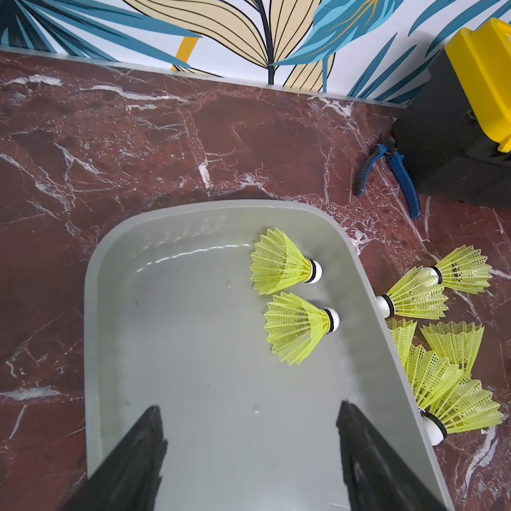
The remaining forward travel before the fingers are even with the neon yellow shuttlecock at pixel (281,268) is 7 in.
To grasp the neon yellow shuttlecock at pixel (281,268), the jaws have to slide right.
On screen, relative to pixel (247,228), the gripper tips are lower.
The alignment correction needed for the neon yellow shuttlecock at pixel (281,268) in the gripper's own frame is 1 in to the right and 2 in down.
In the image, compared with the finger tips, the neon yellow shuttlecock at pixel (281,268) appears higher.
